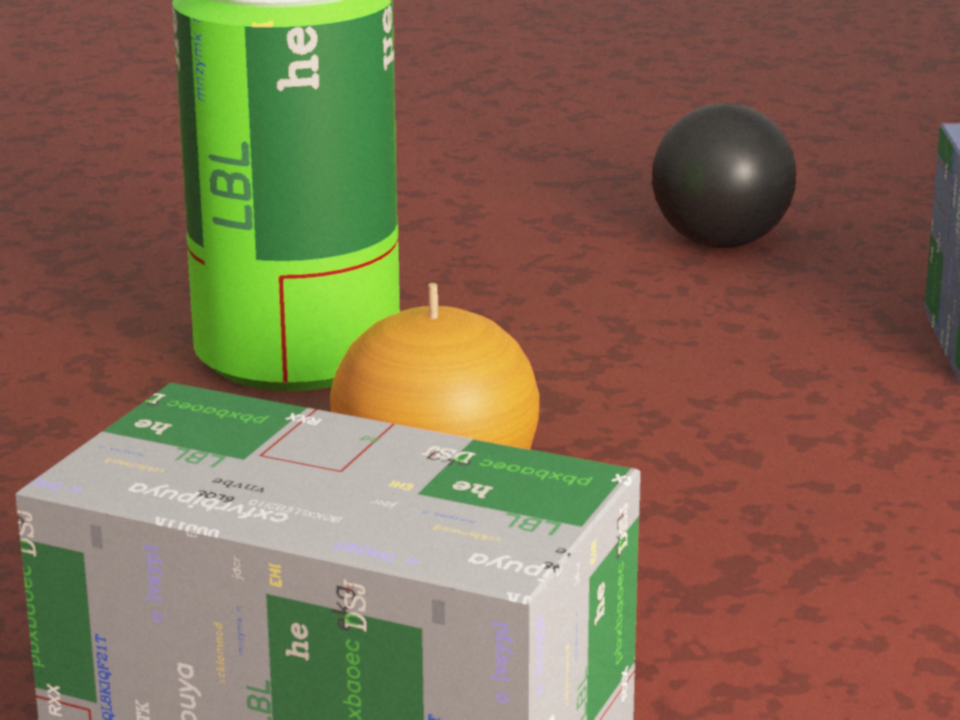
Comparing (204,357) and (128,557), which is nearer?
(128,557)

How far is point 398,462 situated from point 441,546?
1.67 inches

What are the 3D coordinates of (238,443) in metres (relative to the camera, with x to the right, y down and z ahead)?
(-0.058, 0.020, 0.506)

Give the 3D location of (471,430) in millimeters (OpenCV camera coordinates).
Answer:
(-2, 20, 609)

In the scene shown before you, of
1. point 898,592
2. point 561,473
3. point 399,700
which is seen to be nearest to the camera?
point 399,700

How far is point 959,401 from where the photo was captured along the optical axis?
708mm

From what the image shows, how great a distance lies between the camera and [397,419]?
0.608 m

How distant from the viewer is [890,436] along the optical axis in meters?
0.684

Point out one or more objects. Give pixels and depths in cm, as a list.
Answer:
- ball [724, 175]: 80.9 cm

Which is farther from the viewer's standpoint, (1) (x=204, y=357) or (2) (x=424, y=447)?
(1) (x=204, y=357)

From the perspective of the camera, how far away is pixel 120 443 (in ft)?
1.661

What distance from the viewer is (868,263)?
0.827m

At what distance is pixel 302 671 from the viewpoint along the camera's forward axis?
0.469 m

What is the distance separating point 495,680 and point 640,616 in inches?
5.44

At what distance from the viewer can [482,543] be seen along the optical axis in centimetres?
46.0

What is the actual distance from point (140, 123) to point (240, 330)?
32.1cm

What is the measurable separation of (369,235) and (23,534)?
0.240 meters

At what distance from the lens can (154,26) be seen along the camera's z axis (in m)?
1.167
